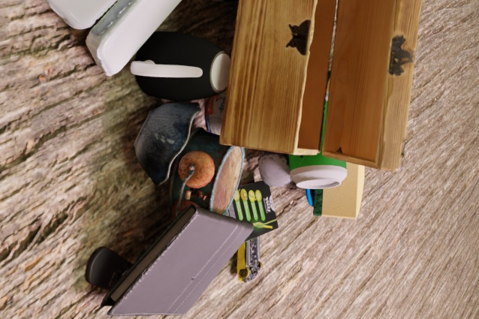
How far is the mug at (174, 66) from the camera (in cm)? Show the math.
Edge pixels: (131, 65), (230, 64)
True size: about 12.0 cm
Apparent size = sqrt((230 - 131)^2 + (65 - 64)^2) = 99 px
Focal length: about 690 px
Depth = focal length * true size / apparent size = 690 * 12.0 / 99 = 83.6 cm
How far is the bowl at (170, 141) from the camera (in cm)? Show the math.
Edge pixels: (196, 103), (153, 182)
True size: about 11.0 cm
Apparent size = sqrt((196 - 153)^2 + (182 - 103)^2) = 90 px
Depth = focal length * true size / apparent size = 690 * 11.0 / 90 = 84.3 cm
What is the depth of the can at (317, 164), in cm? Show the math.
Edge pixels: (325, 102), (325, 188)
True size: about 13.3 cm
Apparent size = 188 - 102 = 86 px
Depth = focal length * true size / apparent size = 690 * 13.3 / 86 = 106.7 cm
